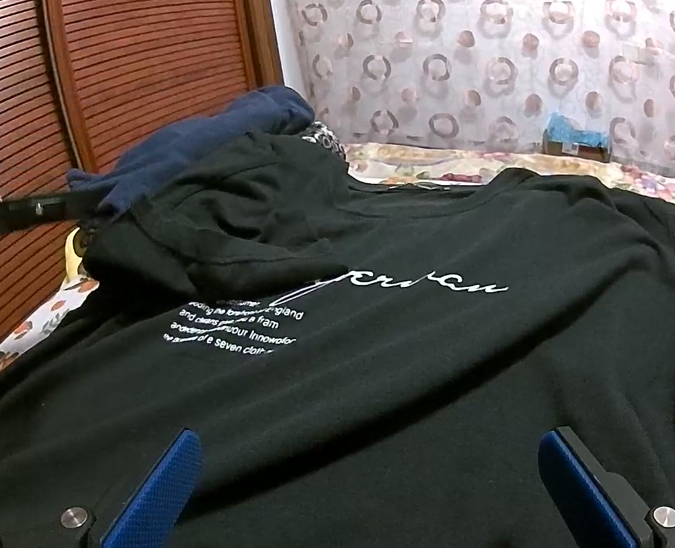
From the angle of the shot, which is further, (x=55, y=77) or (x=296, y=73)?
(x=296, y=73)

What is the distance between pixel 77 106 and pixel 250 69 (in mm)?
655

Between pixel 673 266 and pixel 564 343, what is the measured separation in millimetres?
111

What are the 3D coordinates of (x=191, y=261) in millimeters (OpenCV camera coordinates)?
(-111, -11, 303)

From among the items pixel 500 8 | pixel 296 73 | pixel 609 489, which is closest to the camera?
pixel 609 489

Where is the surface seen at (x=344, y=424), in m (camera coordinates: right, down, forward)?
(0.002, 0.064, 0.170)

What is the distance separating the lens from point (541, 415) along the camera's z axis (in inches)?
6.09

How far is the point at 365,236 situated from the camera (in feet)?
1.063

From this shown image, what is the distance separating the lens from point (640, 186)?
0.979 meters

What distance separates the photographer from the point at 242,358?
0.767 ft

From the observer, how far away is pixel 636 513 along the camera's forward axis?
0.059 m

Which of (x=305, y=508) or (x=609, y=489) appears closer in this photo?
(x=609, y=489)

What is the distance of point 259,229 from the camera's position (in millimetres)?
335

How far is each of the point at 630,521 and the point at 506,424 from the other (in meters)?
0.100

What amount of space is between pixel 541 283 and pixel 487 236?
0.071 m

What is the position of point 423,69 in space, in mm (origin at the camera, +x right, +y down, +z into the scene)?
(400, -1015, 1840)

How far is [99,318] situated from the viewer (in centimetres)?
28.5

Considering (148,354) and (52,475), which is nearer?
(52,475)

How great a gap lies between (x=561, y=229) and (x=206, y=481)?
27.2cm

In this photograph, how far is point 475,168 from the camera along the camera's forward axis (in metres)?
1.201

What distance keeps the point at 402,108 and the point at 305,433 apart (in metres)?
2.072

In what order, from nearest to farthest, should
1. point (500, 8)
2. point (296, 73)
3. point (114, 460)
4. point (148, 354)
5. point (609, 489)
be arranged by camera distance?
point (609, 489)
point (114, 460)
point (148, 354)
point (500, 8)
point (296, 73)

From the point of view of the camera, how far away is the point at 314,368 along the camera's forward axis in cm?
21.2
